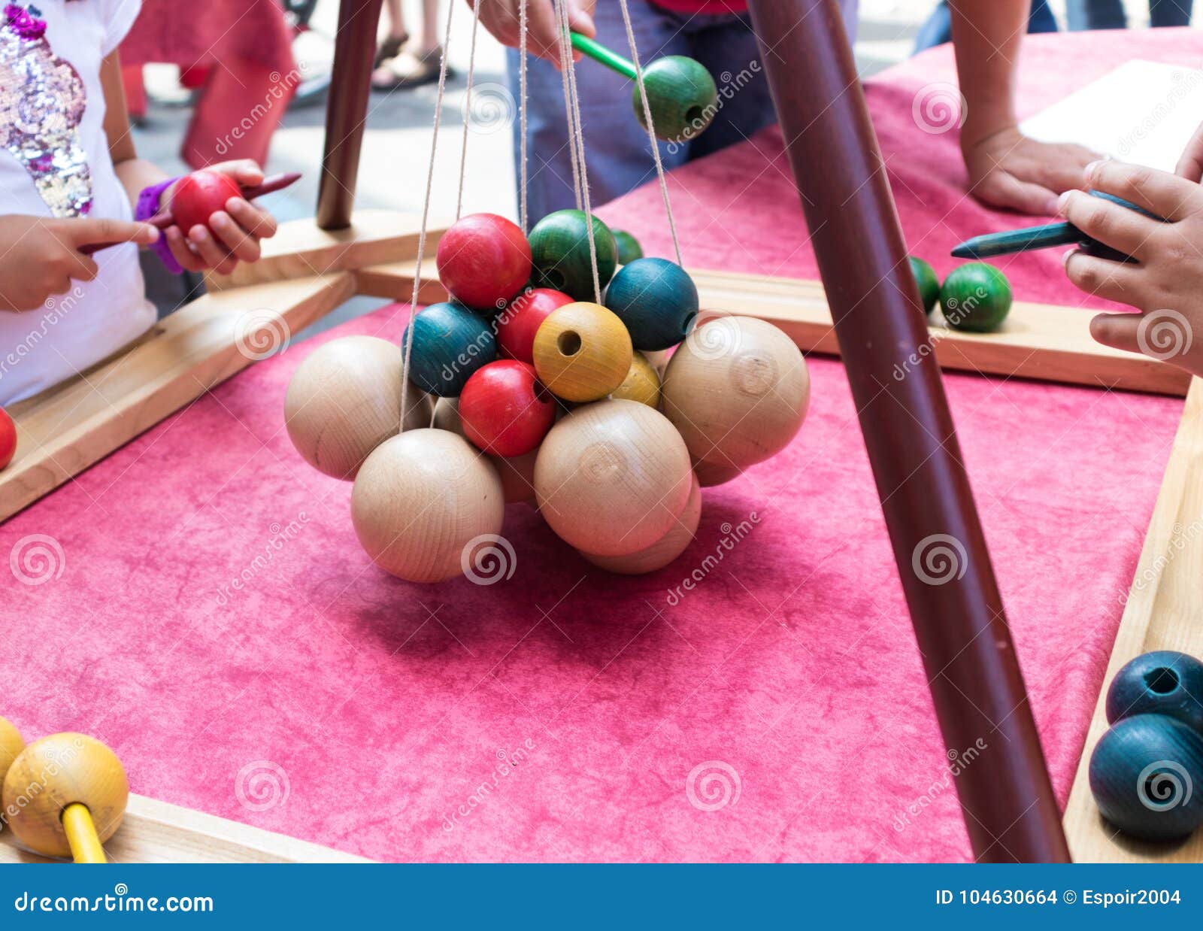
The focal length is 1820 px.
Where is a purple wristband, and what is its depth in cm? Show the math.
Pixel: (149, 212)
Endpoints: (149, 186), (172, 273)
Apparent span = √((172 − 149)² + (273 − 186)²) = 90 px
Real span ≈ 5.8 cm
Depth = focal length × real span / apparent span = 1820 × 5.8 / 90 = 117.3 cm
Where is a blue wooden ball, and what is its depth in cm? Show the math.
Pixel: (653, 302)
Endpoints: (627, 265), (680, 341)
Apparent span = √((680 − 627)² + (341 − 265)²) = 93 px
Real span ≈ 4.7 cm
Depth = focal length × real span / apparent span = 1820 × 4.7 / 93 = 92.0 cm
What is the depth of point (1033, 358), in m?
1.136
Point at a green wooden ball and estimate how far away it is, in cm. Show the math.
Pixel: (571, 254)
Endpoints: (539, 220), (604, 288)
Apparent span = √((604 − 539)² + (288 − 220)²) = 94 px
Real span ≈ 4.8 cm
Depth = focal length × real span / apparent span = 1820 × 4.8 / 94 = 92.9 cm
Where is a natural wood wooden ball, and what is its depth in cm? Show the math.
Pixel: (613, 477)
Endpoints: (551, 526), (675, 429)
Apparent span = √((675 − 551)² + (526 − 429)²) = 157 px
Real span ≈ 7.5 cm
Depth = focal length × real span / apparent span = 1820 × 7.5 / 157 = 86.9 cm
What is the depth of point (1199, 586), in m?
0.920
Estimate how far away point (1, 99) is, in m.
1.165
